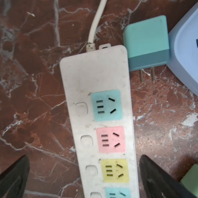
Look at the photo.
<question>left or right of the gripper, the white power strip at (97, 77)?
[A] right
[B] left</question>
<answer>A</answer>
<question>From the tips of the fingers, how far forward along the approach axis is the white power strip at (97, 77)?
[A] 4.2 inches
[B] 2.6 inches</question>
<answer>B</answer>
